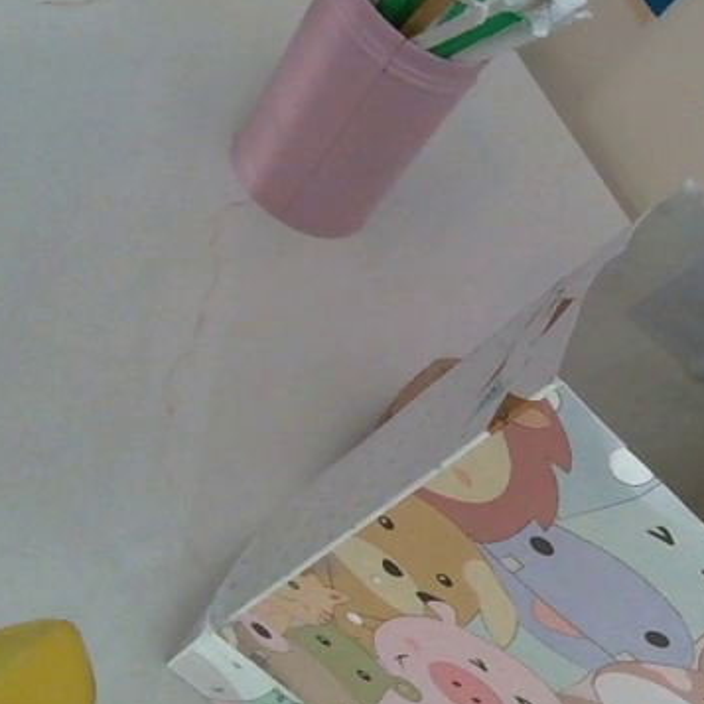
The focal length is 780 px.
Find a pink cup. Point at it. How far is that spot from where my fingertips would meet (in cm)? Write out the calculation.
Where the fingertips would meet: at (475, 656), depth ≈ 9.4 cm
Pink cup: at (353, 101), depth ≈ 43.6 cm
Ahead = object depth - fingertip depth = 43.6 - 9.4 = 34.2 cm
Right of the fingertips ≈ -6.3 cm
Down from the fingertips ≈ -18.5 cm
Straight-line distance = √(ahead² + right² + down²) = √(34.2² + (-6.3)² + (-18.5)²) = 39.4 cm
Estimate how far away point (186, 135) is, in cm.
49.6
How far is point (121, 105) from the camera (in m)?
0.476
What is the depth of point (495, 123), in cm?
74.3
